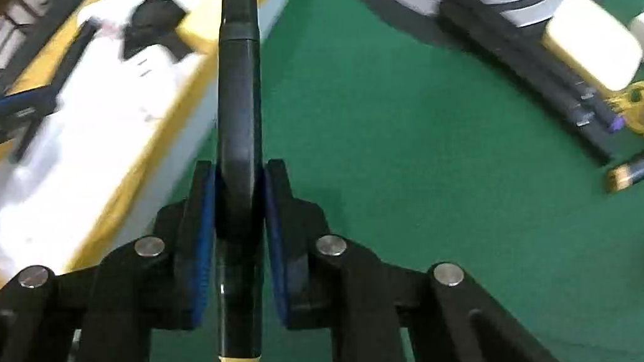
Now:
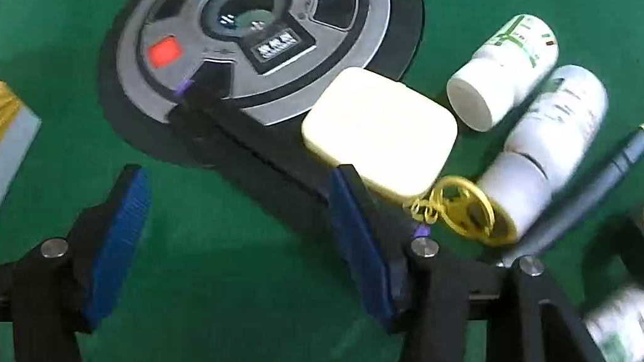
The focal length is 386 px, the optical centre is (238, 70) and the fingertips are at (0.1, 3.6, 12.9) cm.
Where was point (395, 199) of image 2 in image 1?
[604, 92]
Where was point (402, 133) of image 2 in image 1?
[613, 46]
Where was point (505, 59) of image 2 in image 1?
out of view
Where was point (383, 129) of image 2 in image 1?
[599, 42]
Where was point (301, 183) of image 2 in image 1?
[546, 71]
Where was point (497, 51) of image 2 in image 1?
out of view
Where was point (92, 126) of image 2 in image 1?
[349, 9]
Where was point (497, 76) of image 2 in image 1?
out of view
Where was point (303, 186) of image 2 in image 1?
[547, 73]
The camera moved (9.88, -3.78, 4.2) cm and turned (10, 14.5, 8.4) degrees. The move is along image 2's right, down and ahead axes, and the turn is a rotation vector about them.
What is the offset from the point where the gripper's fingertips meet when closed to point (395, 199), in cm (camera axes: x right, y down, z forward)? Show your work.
In image 1: (604, 92)
Lens distortion: too large to triangulate
Depth ≈ 13.5 cm
Right of the camera ≈ 6.1 cm
Down from the camera ≈ 5.0 cm
Offset = (right, down, depth) - fingertips = (6.1, 5.0, 13.5) - (0.1, 3.6, 12.9) = (6.0, 1.4, 0.6) cm
If I closed now, would that point be between the fingertips? no
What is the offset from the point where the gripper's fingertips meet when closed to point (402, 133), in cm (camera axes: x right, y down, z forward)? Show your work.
In image 1: (613, 46)
Lens distortion: too large to triangulate
Depth ≈ 14.8 cm
Right of the camera ≈ 6.8 cm
Down from the camera ≈ 2.6 cm
Offset = (right, down, depth) - fingertips = (6.8, 2.6, 14.8) - (0.1, 3.6, 12.9) = (6.7, -1.0, 1.9) cm
If I closed now, would that point be between the fingertips? no
